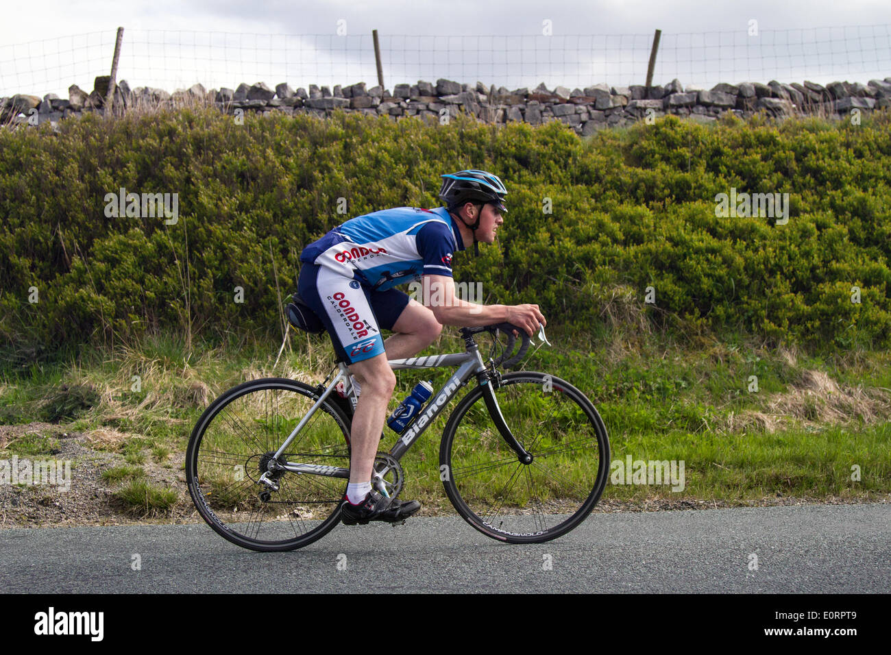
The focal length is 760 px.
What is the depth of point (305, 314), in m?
4.34
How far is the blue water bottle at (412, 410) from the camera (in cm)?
452.0
